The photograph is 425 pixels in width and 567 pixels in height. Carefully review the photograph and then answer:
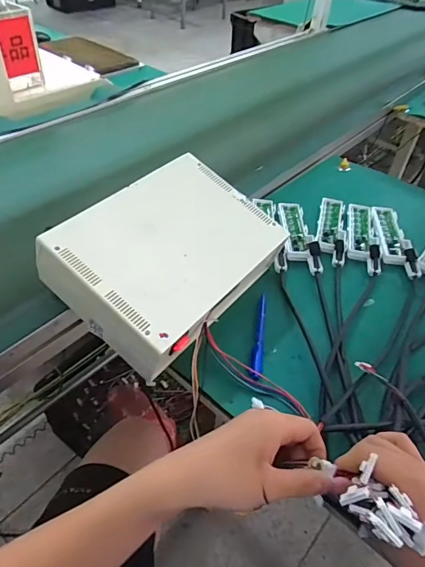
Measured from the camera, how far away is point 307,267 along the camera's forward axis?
1.965 feet

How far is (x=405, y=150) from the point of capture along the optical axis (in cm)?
126.3

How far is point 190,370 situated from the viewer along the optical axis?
47.6 centimetres

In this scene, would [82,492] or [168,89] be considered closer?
[82,492]

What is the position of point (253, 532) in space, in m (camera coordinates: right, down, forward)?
(0.101, 0.604, 1.015)

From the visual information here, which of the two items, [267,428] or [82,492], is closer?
[267,428]

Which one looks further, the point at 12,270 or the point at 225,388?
the point at 12,270

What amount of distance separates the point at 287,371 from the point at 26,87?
85.2 cm

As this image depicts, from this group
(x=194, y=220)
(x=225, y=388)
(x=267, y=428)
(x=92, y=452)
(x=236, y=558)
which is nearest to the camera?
(x=267, y=428)

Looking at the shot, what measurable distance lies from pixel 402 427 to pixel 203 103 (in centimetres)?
76.5

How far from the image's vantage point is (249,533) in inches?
39.89

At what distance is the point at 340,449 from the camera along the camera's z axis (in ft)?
1.379

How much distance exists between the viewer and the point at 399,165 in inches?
50.28

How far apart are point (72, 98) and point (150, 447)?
0.724 meters

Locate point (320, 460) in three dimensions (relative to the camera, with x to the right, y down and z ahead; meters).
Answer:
(0.090, 0.149, 0.350)

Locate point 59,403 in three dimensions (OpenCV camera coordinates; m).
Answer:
(-0.381, 0.298, 1.039)

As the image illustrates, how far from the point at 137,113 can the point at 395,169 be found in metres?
0.833

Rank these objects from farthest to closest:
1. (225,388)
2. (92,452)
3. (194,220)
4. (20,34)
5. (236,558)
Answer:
(236,558)
(20,34)
(92,452)
(194,220)
(225,388)

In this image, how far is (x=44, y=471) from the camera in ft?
3.481

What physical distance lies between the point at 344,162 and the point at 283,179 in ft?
0.485

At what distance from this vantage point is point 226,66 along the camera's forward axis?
1087 mm

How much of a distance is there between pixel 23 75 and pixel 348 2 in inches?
49.03

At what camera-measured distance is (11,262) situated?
1.814 feet
